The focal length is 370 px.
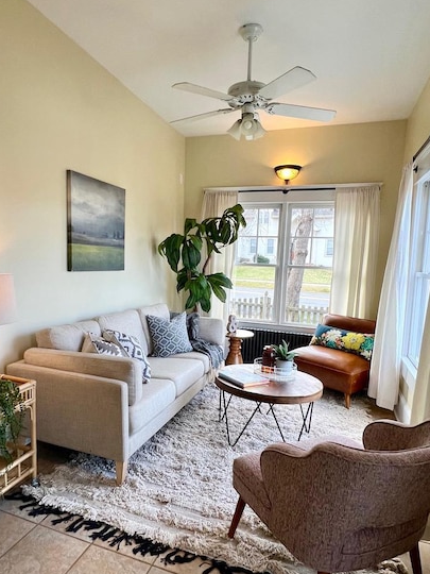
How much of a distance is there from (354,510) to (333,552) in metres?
0.22

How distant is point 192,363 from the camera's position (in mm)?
3308

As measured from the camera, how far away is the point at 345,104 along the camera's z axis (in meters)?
3.98

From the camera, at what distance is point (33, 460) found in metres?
2.04

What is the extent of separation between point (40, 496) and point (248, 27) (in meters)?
3.26

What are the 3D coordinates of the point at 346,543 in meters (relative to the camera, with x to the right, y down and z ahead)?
(0.46, 0.90, 1.27)

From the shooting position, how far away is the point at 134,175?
3894mm

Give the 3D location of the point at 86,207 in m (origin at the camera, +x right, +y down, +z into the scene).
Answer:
(-1.10, -0.66, 3.14)

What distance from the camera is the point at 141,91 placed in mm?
3760

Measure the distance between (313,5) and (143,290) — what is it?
2.88 meters

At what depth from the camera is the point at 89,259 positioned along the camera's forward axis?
3.21 metres

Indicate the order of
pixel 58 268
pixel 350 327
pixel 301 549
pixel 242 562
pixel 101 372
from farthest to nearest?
1. pixel 350 327
2. pixel 58 268
3. pixel 101 372
4. pixel 242 562
5. pixel 301 549

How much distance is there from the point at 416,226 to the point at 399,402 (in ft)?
5.31

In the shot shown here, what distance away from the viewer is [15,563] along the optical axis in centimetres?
152

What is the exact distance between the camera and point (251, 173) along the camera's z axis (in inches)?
190

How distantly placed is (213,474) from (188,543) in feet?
2.06

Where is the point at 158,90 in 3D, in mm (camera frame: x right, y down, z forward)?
(-566, -1893, 3723)

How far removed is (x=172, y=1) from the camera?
245 centimetres

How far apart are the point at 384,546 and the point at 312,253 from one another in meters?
3.71

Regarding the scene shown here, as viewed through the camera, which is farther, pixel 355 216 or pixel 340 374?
pixel 355 216

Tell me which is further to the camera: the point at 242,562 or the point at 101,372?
the point at 101,372

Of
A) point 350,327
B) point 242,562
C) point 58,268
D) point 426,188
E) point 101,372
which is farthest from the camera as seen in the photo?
point 350,327

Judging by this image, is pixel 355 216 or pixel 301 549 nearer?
pixel 301 549
